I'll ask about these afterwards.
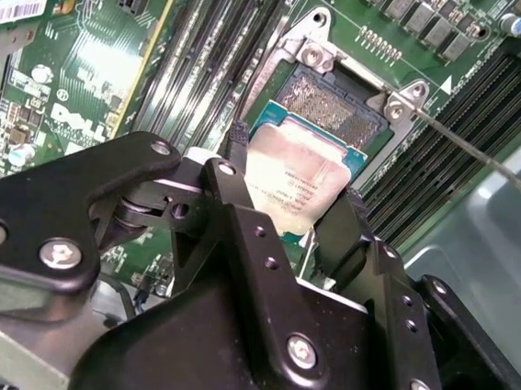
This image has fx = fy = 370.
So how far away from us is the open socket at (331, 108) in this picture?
6.6 inches
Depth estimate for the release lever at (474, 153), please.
5.1 inches
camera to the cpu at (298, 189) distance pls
5.7 inches
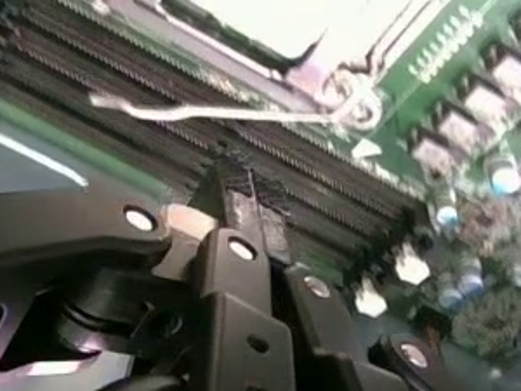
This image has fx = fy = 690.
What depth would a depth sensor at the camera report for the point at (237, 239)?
4.8 inches
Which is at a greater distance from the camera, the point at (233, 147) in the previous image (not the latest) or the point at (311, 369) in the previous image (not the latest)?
the point at (233, 147) in the previous image (not the latest)
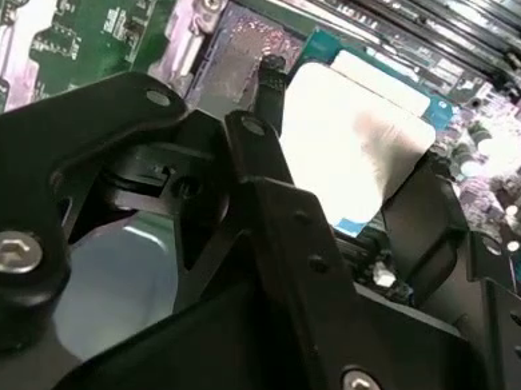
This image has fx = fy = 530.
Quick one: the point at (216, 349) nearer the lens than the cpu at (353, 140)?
yep
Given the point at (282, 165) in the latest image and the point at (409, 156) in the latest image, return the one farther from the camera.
the point at (409, 156) in the latest image
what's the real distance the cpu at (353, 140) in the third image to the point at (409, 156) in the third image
0.7 inches
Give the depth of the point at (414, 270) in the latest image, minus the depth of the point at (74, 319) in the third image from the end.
2.7 inches
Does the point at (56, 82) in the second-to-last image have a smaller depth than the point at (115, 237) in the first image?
nope
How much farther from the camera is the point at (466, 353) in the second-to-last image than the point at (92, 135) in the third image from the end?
3.6 inches
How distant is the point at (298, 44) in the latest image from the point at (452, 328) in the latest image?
5.4 inches
